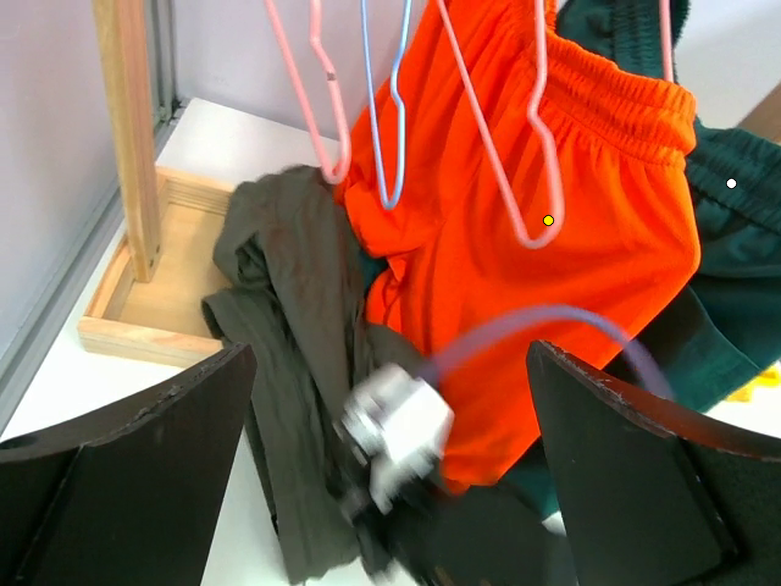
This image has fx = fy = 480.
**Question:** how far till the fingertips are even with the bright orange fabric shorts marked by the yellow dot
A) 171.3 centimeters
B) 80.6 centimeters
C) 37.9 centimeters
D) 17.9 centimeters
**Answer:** D)

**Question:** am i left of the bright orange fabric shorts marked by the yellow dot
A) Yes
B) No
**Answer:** A)

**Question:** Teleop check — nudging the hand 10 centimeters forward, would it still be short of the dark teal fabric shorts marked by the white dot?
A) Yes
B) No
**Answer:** A)

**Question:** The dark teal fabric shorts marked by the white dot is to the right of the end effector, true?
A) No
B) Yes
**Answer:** B)

